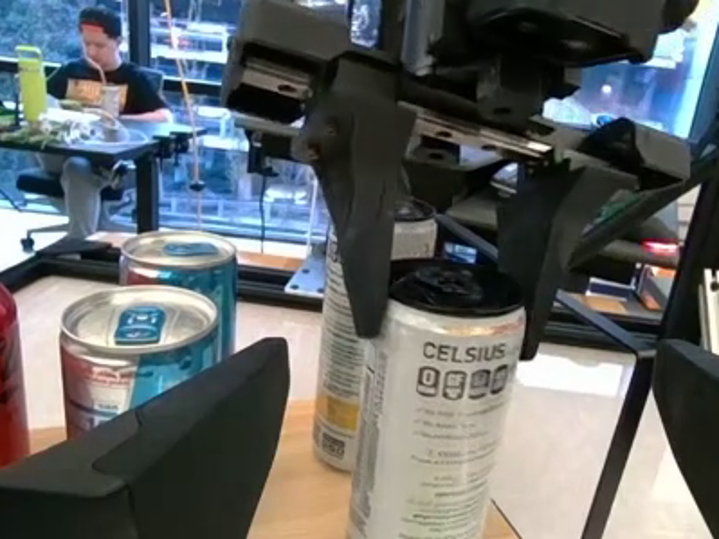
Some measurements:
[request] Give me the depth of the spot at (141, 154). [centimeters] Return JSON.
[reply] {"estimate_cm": 201.3}
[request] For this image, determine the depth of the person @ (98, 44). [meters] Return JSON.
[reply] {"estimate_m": 2.665}
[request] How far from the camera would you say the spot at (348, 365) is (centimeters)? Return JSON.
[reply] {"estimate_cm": 31.7}
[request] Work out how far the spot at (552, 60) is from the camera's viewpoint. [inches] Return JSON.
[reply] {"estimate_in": 7.7}
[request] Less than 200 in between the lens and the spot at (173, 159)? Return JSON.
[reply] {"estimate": true}
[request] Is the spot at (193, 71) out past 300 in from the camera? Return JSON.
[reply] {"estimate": false}
